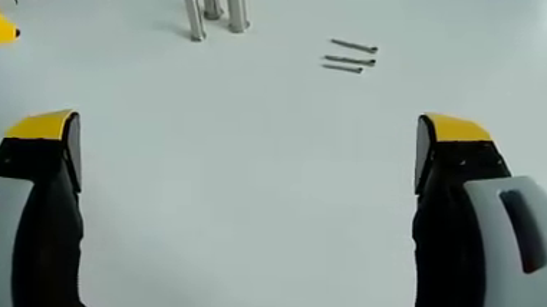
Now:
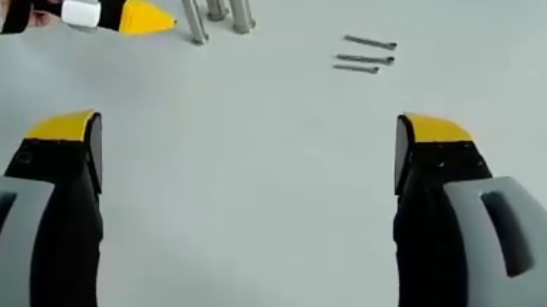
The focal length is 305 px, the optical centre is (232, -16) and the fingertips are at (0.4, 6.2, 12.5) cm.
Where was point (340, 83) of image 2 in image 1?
[328, 83]
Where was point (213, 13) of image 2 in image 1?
[209, 12]
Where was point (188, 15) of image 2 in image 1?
[190, 13]
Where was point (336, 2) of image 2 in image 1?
[323, 8]
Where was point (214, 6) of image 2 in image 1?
[210, 6]
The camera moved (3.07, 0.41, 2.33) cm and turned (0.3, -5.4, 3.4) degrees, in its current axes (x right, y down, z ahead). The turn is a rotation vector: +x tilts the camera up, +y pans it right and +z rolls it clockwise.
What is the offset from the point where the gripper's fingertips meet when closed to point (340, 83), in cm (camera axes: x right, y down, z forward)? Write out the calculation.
Match in image 1: (328, 83)
Lens distortion: large, but it has little effect on this depth
Without the rotation = (328, 83) rotated by (-0.3, 5.4, -3.4) degrees = (367, 81)
Parallax in x = 367 - 340 = 27 px
Pixels from centre = 367 - 232 = 135 px
Depth = (focal length * move right - pixels from centre * move ahead) / parallax = (305 * 3.07 - 135 * 2.33) / 27 = (936.35 - 314.55) / 27 = 621.8 / 27 = 23.0 cm
Right of the camera: about 8.9 cm
Down from the camera: about 8.2 cm
Offset = (right, down, depth) - fingertips = (8.9, 8.2, 23.0) - (0.4, 6.2, 12.5) = (8.5, 2.0, 10.5) cm
Between the fingers? no
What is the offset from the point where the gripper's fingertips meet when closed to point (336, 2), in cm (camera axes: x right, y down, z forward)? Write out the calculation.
Match in image 1: (323, 8)
Lens distortion: too large to triangulate
Estimated depth: about 33.8 cm
Right of the camera: about 12.0 cm
Down from the camera: about 2.1 cm
Offset = (right, down, depth) - fingertips = (12.0, 2.1, 33.8) - (0.4, 6.2, 12.5) = (11.6, -4.1, 21.3) cm
Between the fingers? no
